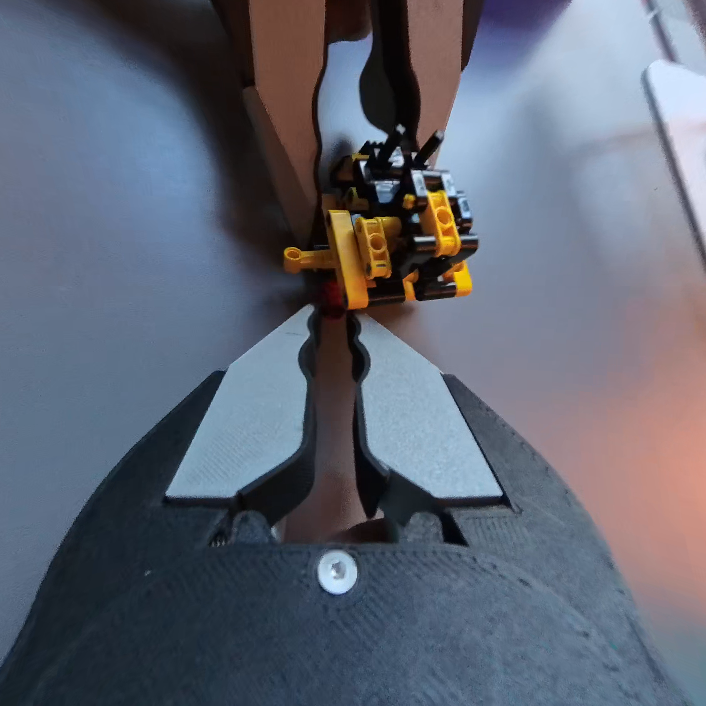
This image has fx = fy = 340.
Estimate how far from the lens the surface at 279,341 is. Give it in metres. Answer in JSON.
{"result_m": 0.108}
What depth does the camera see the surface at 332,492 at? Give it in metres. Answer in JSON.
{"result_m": 0.141}
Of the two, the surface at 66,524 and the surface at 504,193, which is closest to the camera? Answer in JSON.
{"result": "surface at 66,524"}
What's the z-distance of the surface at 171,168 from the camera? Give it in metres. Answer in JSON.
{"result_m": 0.142}
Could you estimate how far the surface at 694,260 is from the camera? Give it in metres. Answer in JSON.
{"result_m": 0.271}
